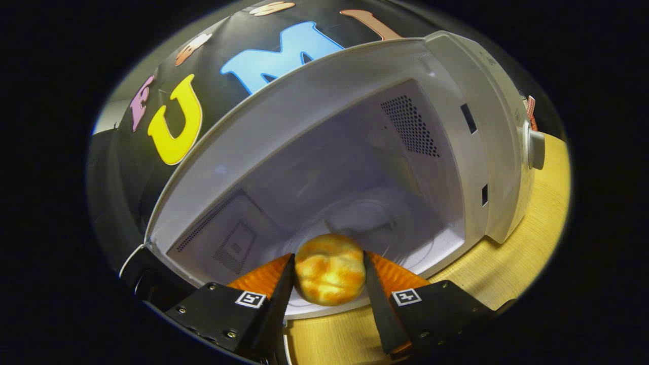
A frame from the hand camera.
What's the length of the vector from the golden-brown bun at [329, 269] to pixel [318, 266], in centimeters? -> 0.9 cm
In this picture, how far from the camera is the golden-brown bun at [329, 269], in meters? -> 0.108 m
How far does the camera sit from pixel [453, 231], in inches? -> 5.1 in
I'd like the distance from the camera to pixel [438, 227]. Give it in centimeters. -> 14.6 cm
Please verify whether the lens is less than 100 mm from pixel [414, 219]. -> no
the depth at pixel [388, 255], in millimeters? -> 162 mm
